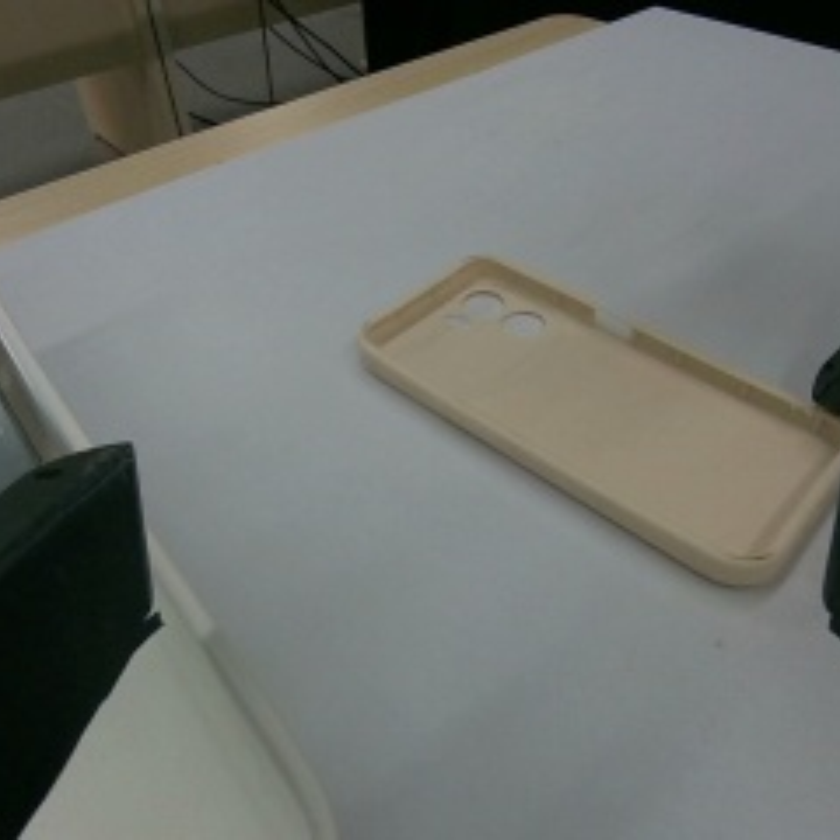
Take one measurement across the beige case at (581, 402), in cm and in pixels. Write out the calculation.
Real size ~ 17.2 cm
Endpoints: (397, 310), (816, 520)
Size in the image = sqrt((816 - 397)**2 + (520 - 310)**2) = 469 px
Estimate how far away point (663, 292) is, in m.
0.326
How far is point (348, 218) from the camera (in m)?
0.379
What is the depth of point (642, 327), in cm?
29.9
